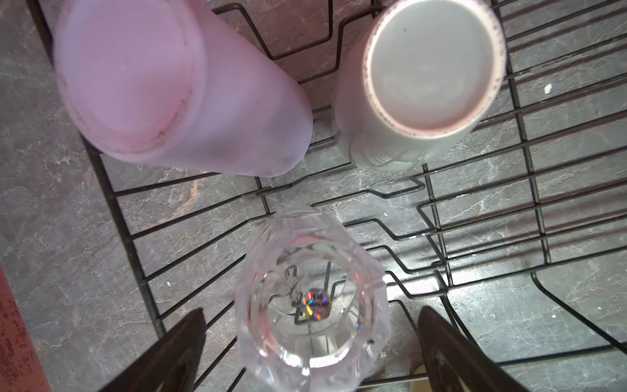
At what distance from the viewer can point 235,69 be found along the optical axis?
8.6 cm

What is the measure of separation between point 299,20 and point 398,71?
6.60 inches

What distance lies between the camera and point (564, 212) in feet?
0.67

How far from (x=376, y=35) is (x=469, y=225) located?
0.19 metres

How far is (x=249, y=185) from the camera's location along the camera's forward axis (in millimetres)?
234

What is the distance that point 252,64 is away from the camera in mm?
98

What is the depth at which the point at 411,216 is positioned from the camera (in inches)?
8.59

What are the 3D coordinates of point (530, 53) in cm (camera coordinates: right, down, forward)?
(18.9, -11.4, 18.9)

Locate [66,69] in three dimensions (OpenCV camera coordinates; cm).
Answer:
(-8.4, -4.0, 7.5)

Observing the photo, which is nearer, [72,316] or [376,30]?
[376,30]

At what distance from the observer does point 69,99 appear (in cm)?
7.7

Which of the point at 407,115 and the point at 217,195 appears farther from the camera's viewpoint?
the point at 217,195

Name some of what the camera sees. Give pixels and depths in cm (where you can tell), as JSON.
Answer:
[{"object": "clear glass", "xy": [312, 305]}, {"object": "lilac tumbler", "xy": [176, 88], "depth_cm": 7.1}, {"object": "grey mug", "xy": [427, 68], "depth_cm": 8.7}]

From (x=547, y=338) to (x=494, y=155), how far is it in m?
0.18

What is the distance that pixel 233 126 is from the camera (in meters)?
0.09

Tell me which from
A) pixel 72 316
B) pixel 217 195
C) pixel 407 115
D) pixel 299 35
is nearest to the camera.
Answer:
pixel 407 115

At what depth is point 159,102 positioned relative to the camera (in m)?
0.07

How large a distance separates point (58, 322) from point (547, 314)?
58.0cm
